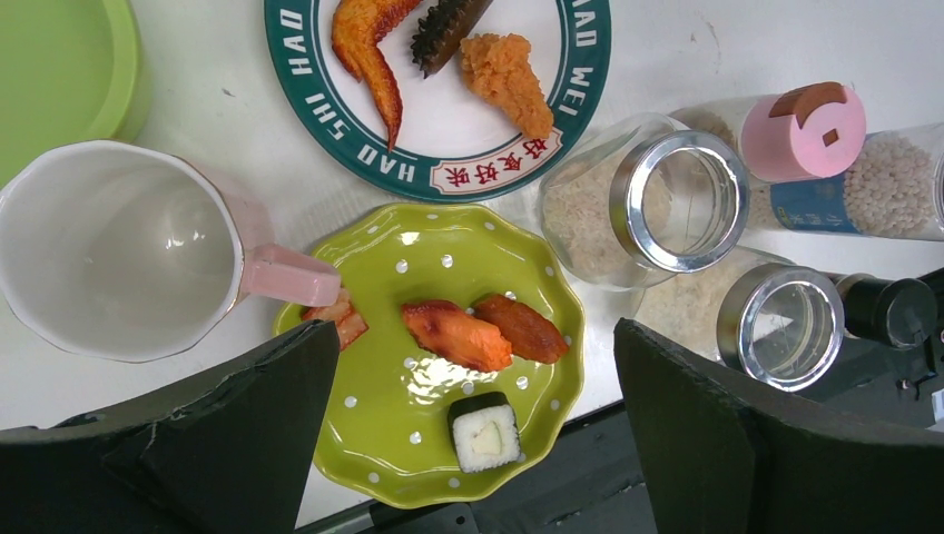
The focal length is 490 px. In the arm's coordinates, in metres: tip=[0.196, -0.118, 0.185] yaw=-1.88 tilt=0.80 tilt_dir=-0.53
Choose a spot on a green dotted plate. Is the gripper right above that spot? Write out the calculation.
Green dotted plate: pixel (421, 253)
Where the gripper would land: (420, 275)
Offset right in the picture ≈ 0.001 m
Offset up in the picture ≈ 0.015 m
Picture right, in the arm's axes = (cos(yaw), sin(yaw)) = (cos(-1.88), sin(-1.88)) = (-0.304, -0.953)
Picture up, in the arm's axes = (-sin(yaw), cos(yaw)) = (0.953, -0.304)
Move = offset right * picture right + offset up * picture up = 0.001 * (-0.304, -0.953) + 0.015 * (0.953, -0.304) = (0.014, -0.006) m
Target = tip + move = (0.196, -0.118) + (0.014, -0.006) = (0.210, -0.124) m
Distance to move = sqrt(0.014^2 + (-0.006)^2) = 0.015 m
Lined up (within 0.02 m)? 0.015 < 0.02, so yes
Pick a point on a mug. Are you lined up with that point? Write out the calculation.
Mug: pixel (139, 249)
Where the gripper would land: (420, 275)
Offset right in the picture ≈ -0.150 m
Offset up in the picture ≈ 0.019 m
Picture right, in the arm's axes = (cos(yaw), sin(yaw)) = (cos(-1.88), sin(-1.88)) = (-0.304, -0.953)
Picture up, in the arm's axes = (-sin(yaw), cos(yaw)) = (0.953, -0.304)
Move = offset right * picture right + offset up * picture up = -0.150 * (-0.304, -0.953) + 0.019 * (0.953, -0.304) = (0.064, 0.137) m
Target = tip + move = (0.196, -0.118) + (0.064, 0.137) = (0.260, 0.019) m
Distance to move = sqrt(0.064^2 + 0.137^2) = 0.151 m
Lined up (within 0.02 m)? 0.151 >= 0.02, so no
